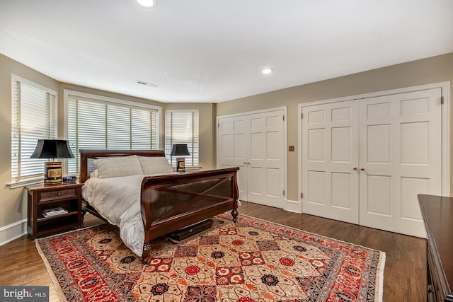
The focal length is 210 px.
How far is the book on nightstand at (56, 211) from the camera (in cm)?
288.8
